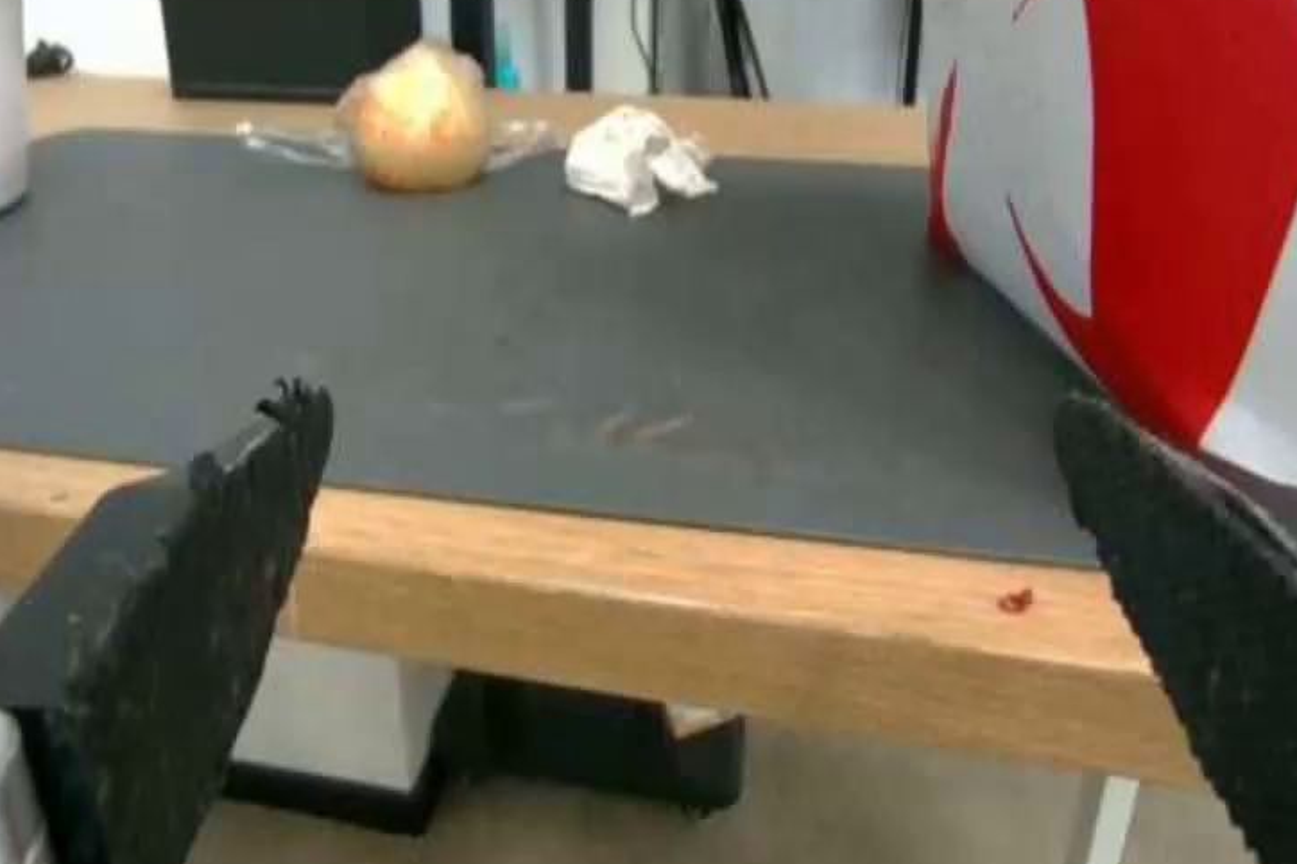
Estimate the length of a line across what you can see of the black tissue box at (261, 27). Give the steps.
Real span ≈ 22.7 cm
Edges: (163, 27), (420, 27)
Span in pixels = 420 - 163 = 257 px
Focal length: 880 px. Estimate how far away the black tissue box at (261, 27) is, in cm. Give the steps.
Depth = focal length · real span / span in pixels = 880 · 22.7 / 257 = 77.7 cm
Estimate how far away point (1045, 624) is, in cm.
20.1
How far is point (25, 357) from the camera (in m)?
0.32
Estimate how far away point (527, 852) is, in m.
1.22
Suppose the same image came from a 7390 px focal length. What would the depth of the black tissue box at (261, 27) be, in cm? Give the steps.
Depth = focal length · real span / span in pixels = 7390 · 22.7 / 257 = 652.7 cm
